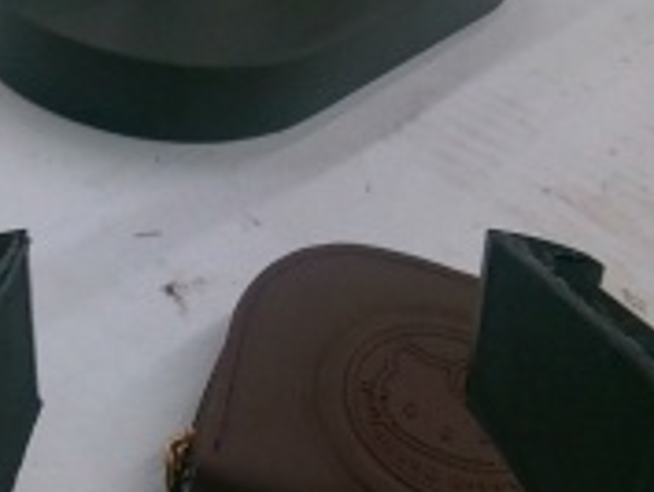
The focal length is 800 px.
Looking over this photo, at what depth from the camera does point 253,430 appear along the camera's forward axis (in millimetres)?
165

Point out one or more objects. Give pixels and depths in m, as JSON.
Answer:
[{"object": "brown zip pouch", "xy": [434, 464], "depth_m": 0.169}, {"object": "black oval tray", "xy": [142, 75], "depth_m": 0.249}]

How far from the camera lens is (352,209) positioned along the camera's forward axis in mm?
268

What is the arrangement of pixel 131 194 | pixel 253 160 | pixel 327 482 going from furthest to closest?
pixel 253 160 → pixel 131 194 → pixel 327 482

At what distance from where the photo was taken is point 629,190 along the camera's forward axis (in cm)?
31.7

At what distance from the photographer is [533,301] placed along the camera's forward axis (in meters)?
0.102

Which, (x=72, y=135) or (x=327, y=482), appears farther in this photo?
(x=72, y=135)

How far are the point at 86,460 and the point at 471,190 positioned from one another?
16.9 cm

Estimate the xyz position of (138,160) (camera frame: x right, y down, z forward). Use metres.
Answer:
(-0.062, -0.028, 0.257)

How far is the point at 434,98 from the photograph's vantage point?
13.01 inches

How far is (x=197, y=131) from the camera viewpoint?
0.876 ft

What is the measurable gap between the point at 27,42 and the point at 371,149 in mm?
124

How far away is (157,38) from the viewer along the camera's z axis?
310mm

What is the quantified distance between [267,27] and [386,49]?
52 mm

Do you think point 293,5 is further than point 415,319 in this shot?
Yes

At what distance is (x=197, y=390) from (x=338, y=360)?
4.0 cm

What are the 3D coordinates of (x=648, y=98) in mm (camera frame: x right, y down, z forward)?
(134, -62, 373)

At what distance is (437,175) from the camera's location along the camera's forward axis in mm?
293
